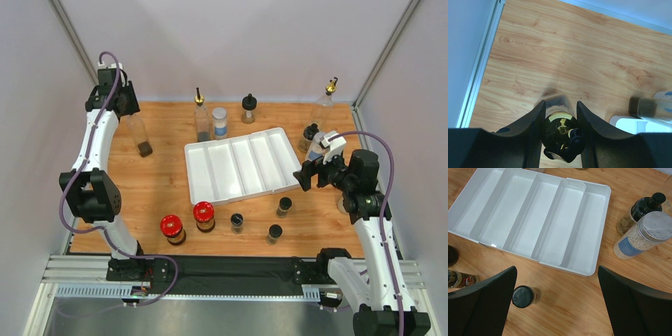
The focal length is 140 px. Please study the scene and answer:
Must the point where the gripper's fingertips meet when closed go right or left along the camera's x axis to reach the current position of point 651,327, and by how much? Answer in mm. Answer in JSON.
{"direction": "right", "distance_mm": 48}

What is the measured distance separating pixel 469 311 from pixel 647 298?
93 mm

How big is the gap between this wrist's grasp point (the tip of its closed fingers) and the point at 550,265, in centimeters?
18.1

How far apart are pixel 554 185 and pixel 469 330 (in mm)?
451

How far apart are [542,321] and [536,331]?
1.05 inches

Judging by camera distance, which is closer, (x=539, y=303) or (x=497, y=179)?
(x=539, y=303)

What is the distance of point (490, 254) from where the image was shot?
15.24 inches

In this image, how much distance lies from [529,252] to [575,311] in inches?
7.74

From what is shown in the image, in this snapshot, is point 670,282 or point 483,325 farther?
point 670,282

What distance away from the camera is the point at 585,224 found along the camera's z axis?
15.71 inches

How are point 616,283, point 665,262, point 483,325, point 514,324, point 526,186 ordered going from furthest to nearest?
point 526,186 > point 665,262 > point 514,324 > point 616,283 > point 483,325

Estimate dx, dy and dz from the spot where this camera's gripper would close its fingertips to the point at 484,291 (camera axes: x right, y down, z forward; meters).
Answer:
(-0.046, 0.005, -0.064)

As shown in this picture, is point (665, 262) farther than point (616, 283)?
Yes

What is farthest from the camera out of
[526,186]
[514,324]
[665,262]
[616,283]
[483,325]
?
[526,186]

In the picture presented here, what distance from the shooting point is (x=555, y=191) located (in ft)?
1.427

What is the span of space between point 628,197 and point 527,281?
0.398 m

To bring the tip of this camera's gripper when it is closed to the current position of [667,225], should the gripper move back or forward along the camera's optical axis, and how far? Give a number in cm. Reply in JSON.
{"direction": "forward", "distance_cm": 8.4}

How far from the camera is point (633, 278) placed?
0.354 meters

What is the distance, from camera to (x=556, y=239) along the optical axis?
15.27 inches

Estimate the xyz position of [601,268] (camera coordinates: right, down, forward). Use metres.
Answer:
(0.045, 0.018, 0.142)

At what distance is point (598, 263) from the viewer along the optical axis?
36.9 centimetres

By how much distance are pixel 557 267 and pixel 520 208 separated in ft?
0.754

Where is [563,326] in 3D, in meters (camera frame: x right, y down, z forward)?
(0.011, 0.184, 0.328)

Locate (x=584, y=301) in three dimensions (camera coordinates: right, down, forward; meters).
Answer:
(0.066, 0.127, 0.342)

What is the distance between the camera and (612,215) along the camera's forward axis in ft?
1.343

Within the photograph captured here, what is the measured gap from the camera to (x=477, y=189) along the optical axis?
1.456 ft

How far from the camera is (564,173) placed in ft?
1.512
